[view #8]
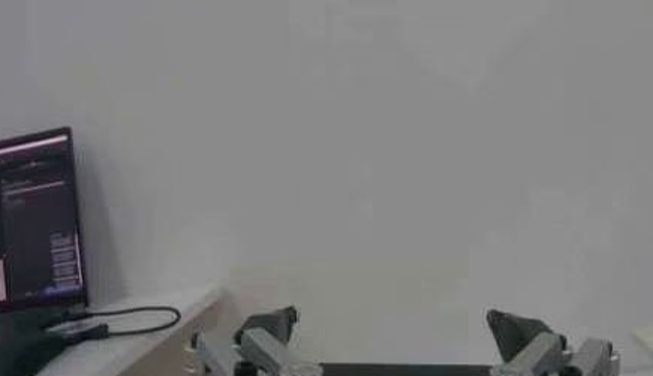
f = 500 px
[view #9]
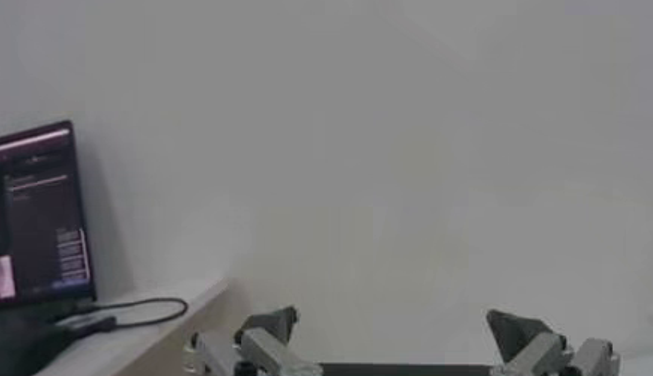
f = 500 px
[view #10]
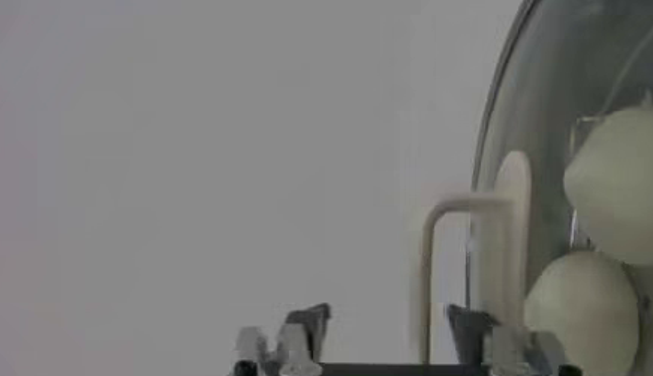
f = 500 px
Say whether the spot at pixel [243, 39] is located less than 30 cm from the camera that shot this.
No.
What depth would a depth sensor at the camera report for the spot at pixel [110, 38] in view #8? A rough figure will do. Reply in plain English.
The depth is 71 cm.
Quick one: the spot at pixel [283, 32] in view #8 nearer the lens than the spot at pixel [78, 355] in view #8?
No.
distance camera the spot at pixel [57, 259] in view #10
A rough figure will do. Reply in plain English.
That's 56 cm.
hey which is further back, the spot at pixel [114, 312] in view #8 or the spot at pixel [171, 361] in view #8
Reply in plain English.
That's the spot at pixel [171, 361] in view #8.
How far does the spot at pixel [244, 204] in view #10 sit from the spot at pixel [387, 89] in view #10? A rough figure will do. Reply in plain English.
20 cm or so.
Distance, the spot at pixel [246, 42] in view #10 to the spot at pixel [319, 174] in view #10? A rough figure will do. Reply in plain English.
I get 16 cm.
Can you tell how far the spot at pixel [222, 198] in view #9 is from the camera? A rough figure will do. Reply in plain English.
I'd estimate 68 cm.
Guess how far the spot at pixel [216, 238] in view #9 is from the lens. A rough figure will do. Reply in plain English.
The spot at pixel [216, 238] in view #9 sits about 68 cm away.
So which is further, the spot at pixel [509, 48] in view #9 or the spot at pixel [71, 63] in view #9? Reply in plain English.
My answer is the spot at pixel [71, 63] in view #9.
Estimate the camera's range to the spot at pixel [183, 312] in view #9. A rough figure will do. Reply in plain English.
The camera is 52 cm from the spot at pixel [183, 312] in view #9.
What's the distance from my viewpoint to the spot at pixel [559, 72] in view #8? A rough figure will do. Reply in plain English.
It's roughly 59 cm from the lens.
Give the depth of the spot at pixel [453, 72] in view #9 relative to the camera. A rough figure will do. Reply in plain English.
It's 61 cm away.
